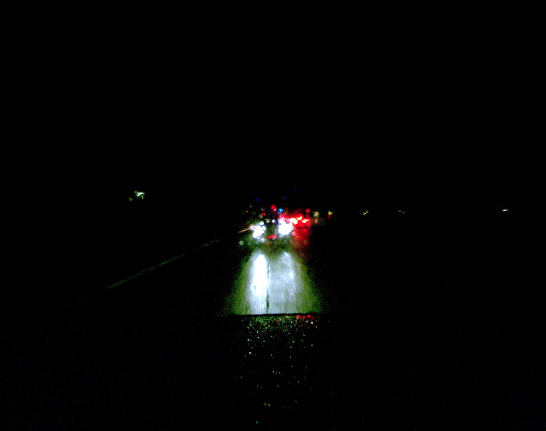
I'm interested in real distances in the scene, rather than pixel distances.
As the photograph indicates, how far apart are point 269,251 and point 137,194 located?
3410cm

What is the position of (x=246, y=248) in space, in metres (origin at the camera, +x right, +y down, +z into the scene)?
(-1.51, 1.71, 10.60)

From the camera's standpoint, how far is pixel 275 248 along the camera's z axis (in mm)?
10526

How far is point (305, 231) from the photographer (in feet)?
65.5

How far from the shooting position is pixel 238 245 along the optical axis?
38.9 feet

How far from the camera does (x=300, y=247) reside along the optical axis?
34.0 ft

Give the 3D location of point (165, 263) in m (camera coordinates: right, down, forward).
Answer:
(-4.10, 1.73, 7.23)

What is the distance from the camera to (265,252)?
30.6 ft

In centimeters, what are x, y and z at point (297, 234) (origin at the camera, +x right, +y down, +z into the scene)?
(209, 153, 1702)

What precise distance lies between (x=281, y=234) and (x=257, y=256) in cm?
354

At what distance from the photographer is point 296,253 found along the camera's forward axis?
8678 mm

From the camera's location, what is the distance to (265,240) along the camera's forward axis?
34.9 ft

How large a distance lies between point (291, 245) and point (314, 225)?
20791 millimetres

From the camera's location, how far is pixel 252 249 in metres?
10.2

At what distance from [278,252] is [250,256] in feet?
5.02

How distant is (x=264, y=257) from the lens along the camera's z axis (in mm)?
8014
